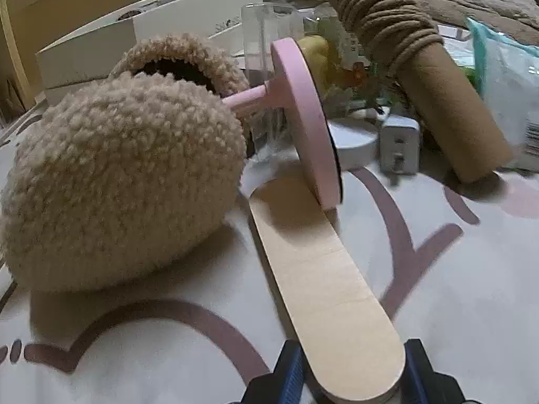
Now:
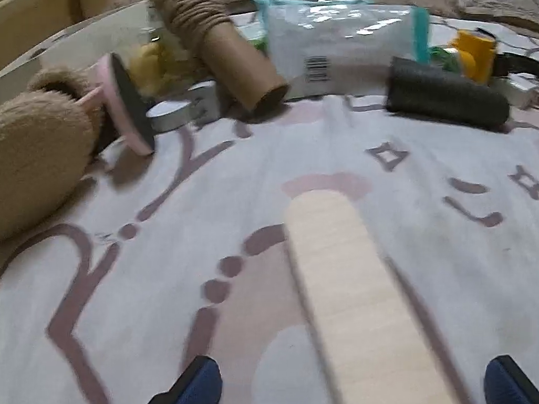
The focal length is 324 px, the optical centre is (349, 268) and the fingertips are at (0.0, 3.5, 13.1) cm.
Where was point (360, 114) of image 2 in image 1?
out of view
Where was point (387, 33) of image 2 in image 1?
out of view
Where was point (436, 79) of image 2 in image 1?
out of view
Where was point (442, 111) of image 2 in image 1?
out of view
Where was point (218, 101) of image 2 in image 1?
[418, 149]
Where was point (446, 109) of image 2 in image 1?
out of view
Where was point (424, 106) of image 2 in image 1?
out of view
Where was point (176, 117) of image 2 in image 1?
[357, 154]
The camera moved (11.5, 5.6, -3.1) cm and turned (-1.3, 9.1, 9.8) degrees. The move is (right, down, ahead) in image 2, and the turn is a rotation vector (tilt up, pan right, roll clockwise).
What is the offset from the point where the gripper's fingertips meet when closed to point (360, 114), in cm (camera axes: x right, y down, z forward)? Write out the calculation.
In image 1: out of view, so can't triangulate
Depth ≈ 23.3 cm
Right of the camera ≈ 0.8 cm
Down from the camera ≈ -12.1 cm
From the fingertips = (right, down, depth) − fingertips = (0.8, -12.1, 23.3) − (0.0, 3.5, 13.1) = (0.8, -15.6, 10.2) cm
Would closing now pinch that exact spot? no
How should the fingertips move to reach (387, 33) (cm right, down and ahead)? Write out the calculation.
In image 1: out of view, so can't triangulate
Depth ≈ 23.2 cm
Right of the camera ≈ 3.4 cm
Down from the camera ≈ -21.0 cm
From the fingertips = (right, down, depth) − fingertips = (3.4, -21.0, 23.2) − (0.0, 3.5, 13.1) = (3.4, -24.5, 10.1) cm
Would closing now pinch that exact spot? no
